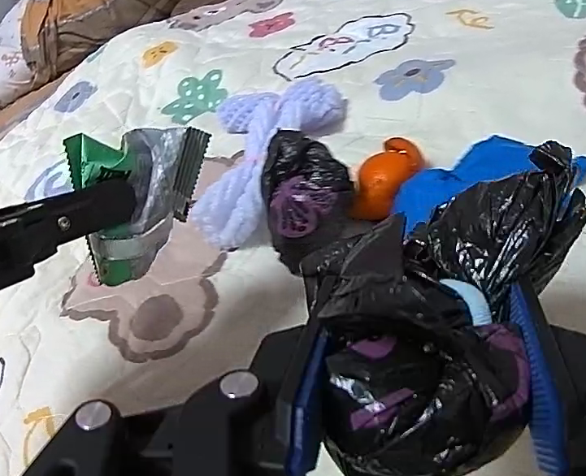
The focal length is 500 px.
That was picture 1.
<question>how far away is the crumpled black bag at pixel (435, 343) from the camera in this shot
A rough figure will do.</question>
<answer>9 cm</answer>
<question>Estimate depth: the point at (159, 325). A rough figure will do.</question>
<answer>32 cm</answer>
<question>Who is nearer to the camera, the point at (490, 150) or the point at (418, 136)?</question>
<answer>the point at (490, 150)</answer>
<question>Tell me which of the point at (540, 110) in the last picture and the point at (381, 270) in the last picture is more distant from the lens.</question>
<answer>the point at (540, 110) in the last picture</answer>
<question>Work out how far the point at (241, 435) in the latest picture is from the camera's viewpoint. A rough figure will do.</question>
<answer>8 cm</answer>
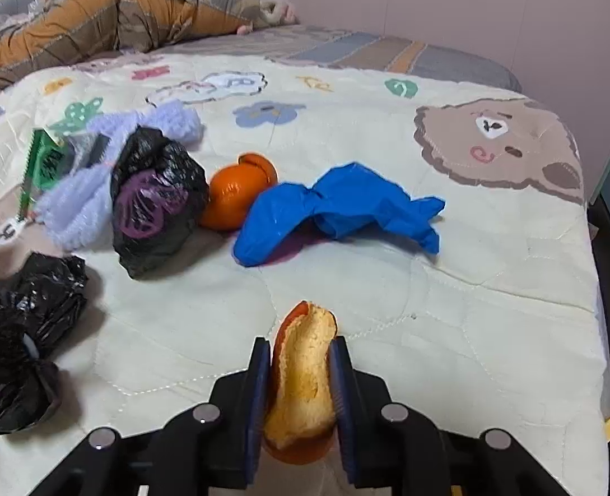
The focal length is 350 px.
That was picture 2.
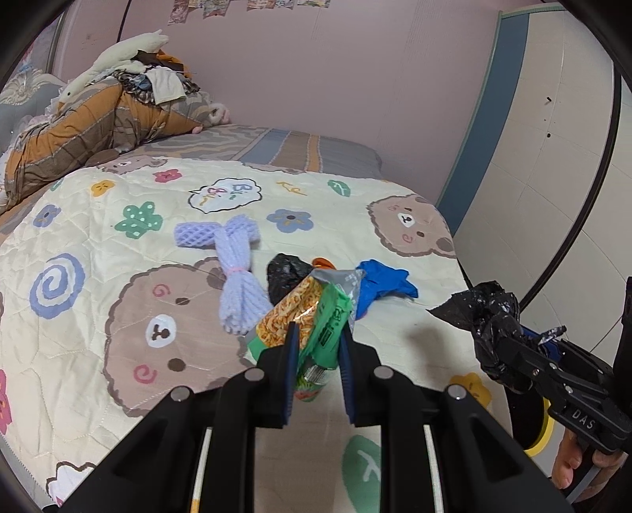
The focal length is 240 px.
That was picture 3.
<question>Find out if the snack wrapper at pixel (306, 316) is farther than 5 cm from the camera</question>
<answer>yes</answer>
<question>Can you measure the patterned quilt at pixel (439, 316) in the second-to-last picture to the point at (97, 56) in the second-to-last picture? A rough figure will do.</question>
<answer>128 cm</answer>
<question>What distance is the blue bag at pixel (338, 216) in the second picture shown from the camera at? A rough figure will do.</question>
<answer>19 cm</answer>
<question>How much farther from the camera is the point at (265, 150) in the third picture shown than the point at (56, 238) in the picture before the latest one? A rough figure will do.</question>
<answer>78 cm</answer>
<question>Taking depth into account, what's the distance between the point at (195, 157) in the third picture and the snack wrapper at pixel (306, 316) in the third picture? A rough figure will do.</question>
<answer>92 cm</answer>
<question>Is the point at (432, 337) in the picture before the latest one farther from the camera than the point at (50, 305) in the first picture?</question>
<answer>no</answer>
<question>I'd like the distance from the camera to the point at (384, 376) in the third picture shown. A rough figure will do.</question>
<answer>8 cm</answer>
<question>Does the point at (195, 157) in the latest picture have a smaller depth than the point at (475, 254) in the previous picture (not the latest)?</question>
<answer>no</answer>
